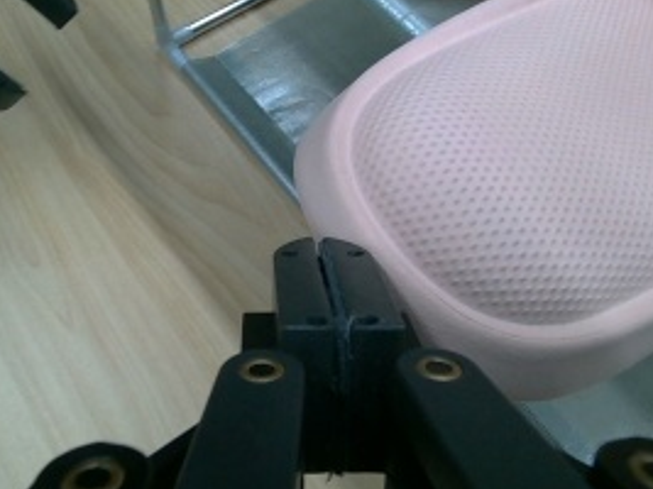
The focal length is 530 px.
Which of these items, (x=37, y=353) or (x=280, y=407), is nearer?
(x=280, y=407)

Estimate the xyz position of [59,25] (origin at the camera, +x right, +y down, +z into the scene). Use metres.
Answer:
(-0.158, -0.130, 0.300)

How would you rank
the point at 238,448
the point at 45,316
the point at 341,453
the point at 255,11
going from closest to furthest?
the point at 238,448 < the point at 341,453 < the point at 45,316 < the point at 255,11

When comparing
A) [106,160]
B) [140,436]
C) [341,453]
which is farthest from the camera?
[106,160]

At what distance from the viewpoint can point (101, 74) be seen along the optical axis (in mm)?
385

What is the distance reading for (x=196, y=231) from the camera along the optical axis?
342 millimetres

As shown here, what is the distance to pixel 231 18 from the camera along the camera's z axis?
0.415 metres

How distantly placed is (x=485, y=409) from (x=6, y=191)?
369 millimetres

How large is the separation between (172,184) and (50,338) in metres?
0.125

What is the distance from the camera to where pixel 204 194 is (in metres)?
0.353

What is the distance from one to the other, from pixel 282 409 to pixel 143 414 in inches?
10.46

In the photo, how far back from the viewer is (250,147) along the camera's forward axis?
367 mm

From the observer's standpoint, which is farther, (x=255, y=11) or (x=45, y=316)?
(x=255, y=11)

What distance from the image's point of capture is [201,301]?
0.324 metres

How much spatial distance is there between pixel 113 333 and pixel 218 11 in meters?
0.260

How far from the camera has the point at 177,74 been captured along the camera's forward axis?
39.0cm

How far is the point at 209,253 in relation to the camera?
33.8 cm

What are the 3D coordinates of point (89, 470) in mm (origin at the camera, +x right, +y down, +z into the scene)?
(-25, 24, 54)

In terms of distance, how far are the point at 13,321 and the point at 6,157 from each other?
12.1 cm

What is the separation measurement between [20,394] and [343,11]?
1.175 feet

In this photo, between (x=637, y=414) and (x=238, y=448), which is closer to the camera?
(x=238, y=448)

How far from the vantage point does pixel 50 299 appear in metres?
0.316

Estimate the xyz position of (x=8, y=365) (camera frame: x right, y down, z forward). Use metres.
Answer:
(-0.189, 0.072, 0.299)
